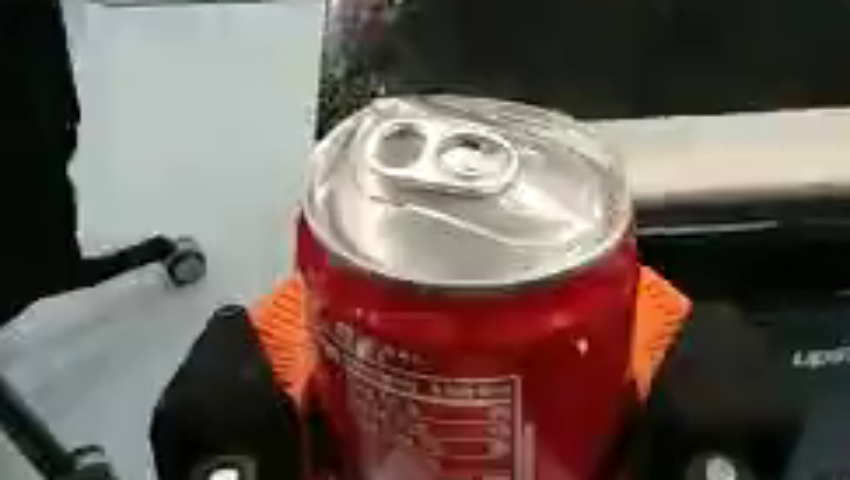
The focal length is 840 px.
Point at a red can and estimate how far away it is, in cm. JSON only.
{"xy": [459, 450], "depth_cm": 12.8}
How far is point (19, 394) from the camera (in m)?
1.172
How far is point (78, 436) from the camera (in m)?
1.121
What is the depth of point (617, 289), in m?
0.127
